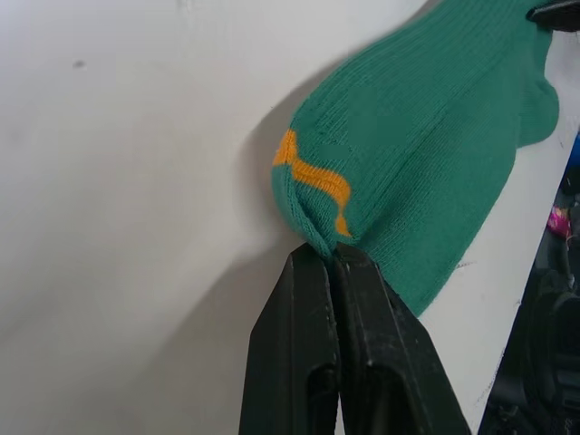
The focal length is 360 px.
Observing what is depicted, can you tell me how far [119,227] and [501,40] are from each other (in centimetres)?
18.3

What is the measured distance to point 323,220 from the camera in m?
0.096

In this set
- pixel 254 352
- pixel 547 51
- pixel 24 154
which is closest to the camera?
pixel 254 352

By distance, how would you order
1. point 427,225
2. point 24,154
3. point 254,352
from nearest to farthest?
point 254,352
point 24,154
point 427,225

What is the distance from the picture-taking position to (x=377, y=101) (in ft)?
0.387

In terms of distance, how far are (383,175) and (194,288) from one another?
0.067 metres

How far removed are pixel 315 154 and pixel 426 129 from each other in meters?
0.052

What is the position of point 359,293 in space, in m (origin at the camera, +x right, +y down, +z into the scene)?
(0.013, 0.015, 0.069)

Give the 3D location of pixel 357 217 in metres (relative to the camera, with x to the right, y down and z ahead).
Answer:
(0.020, 0.000, 0.107)

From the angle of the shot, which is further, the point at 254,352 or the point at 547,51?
the point at 547,51

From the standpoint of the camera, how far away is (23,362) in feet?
0.257

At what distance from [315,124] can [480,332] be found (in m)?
0.125

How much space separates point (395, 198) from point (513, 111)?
0.095m

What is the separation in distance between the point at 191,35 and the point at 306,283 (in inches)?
3.37

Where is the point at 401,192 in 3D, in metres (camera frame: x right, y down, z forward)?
(0.036, -0.008, 0.116)

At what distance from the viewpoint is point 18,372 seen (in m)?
0.078

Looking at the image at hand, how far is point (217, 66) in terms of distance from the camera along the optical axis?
111 mm

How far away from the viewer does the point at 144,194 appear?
0.095 meters

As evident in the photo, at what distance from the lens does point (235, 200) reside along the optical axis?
10.4 centimetres

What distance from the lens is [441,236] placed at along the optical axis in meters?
0.121

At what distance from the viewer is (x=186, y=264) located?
0.096m

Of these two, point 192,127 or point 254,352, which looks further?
point 192,127
